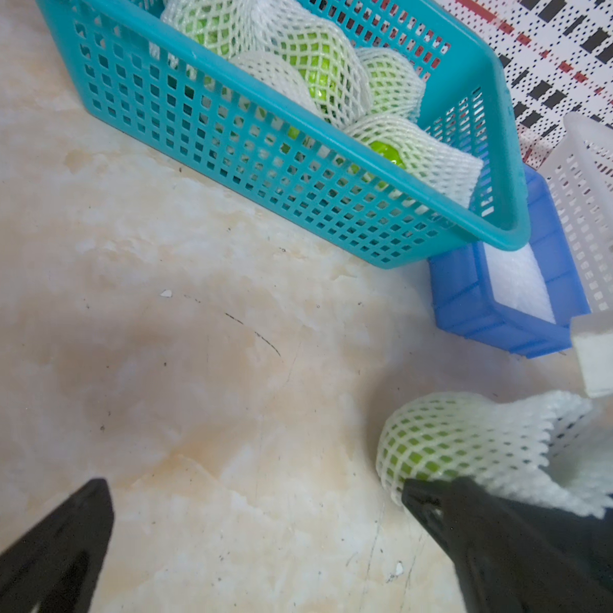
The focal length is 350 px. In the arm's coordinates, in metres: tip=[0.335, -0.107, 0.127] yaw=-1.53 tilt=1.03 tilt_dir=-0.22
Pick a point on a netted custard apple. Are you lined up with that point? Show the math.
Netted custard apple: at (433, 451)
Where the gripper would land if lowered straight down: (197, 502)
Offset right in the picture ≈ 0.115 m
Offset up in the picture ≈ 0.021 m
Picture right, in the arm's axes = (cos(yaw), sin(yaw)) = (cos(-1.53), sin(-1.53)) = (0.041, -0.999)
Picture up, in the arm's axes = (-sin(yaw), cos(yaw)) = (0.999, 0.041)
Move = offset right × picture right + offset up × picture up = 0.115 × (0.041, -0.999) + 0.021 × (0.999, 0.041) = (0.026, -0.114) m
New position = tip + move = (0.335, -0.107) + (0.026, -0.114) = (0.361, -0.221) m
Length of the move = √(0.026² + (-0.114)²) = 0.117 m
Lined up (within 0.02 m)? 0.117 ≥ 0.02, so no
